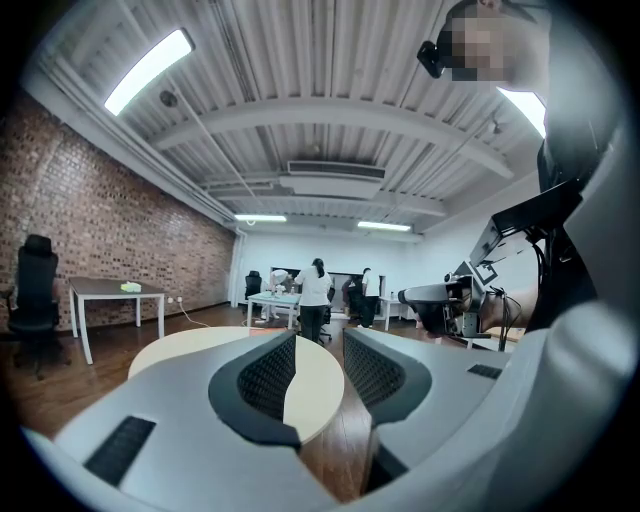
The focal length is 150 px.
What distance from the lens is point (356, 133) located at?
5.063 ft

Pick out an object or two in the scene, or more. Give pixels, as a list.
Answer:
- table (180, 345)

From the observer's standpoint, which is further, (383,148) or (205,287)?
(205,287)

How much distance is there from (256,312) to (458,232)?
5211mm

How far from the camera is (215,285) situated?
357.3 cm

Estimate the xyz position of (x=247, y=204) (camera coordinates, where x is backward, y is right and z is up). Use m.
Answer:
(-3.692, -1.891, 1.309)

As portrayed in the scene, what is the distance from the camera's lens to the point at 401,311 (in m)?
4.020

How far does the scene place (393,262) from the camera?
4274 millimetres

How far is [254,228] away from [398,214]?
3.866 m

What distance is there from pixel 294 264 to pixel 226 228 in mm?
2266

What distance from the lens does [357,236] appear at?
3.881 metres

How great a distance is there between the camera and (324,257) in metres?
4.365

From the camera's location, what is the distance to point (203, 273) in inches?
121.87

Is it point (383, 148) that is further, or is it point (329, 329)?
point (329, 329)

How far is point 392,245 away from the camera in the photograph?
14.278 feet

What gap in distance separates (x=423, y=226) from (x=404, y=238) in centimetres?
60.2

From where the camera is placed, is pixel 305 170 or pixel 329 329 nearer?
pixel 305 170

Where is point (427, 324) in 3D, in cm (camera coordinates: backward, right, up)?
(-19.3, 17.0, -11.1)
